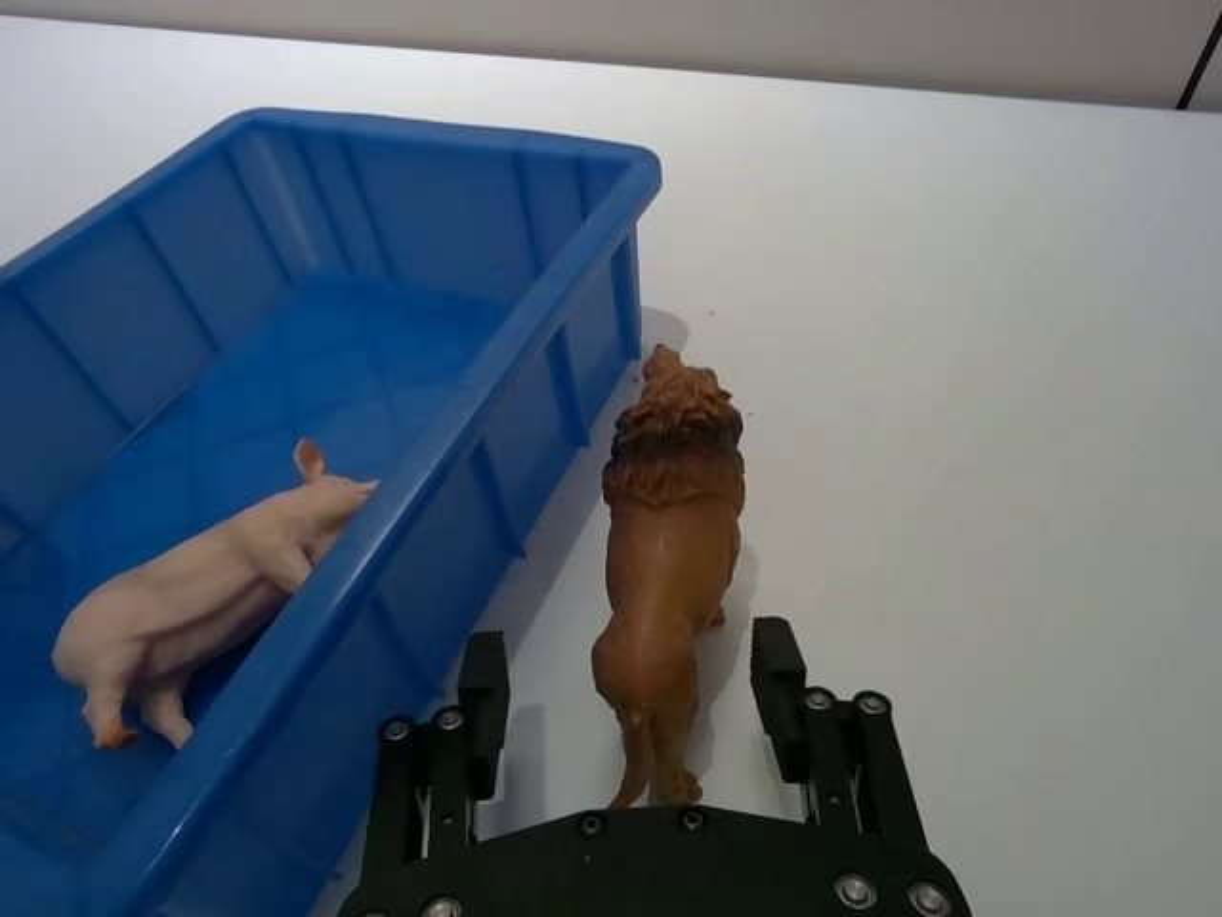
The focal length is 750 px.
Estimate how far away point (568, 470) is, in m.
0.25
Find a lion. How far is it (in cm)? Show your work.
Pixel: (669, 554)
Edges: (605, 573), (731, 581)
Size in the image = √((731 − 605)² + (581 − 573)²) = 126 px
Physical size ≈ 3.1 cm
Depth = focal length × physical size / size in the image = 750 × 3.1 / 126 = 18.5 cm
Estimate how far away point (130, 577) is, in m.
0.20
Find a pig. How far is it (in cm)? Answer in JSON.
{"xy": [201, 583], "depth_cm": 19.7}
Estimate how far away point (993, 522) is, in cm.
22.5
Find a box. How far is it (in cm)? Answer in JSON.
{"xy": [480, 134], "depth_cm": 26.3}
